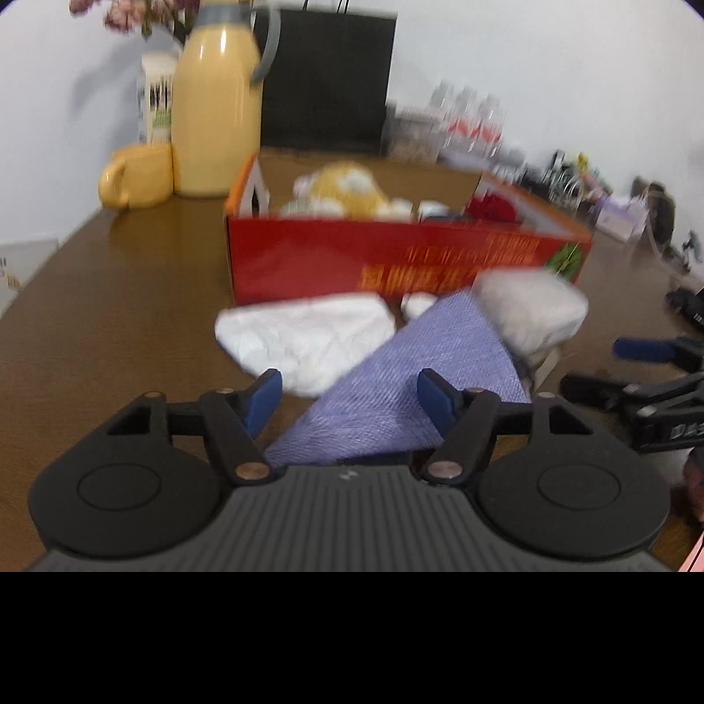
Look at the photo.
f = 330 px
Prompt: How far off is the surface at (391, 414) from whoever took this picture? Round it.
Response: 0.14 meters

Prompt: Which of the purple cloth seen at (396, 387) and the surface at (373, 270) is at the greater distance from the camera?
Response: the surface at (373, 270)

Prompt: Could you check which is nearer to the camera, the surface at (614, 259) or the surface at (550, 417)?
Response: the surface at (550, 417)

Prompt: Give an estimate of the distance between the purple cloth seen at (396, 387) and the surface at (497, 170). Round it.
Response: 0.76 meters

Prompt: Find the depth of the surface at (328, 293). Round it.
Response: 0.23 meters

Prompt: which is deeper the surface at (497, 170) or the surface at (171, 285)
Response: the surface at (497, 170)

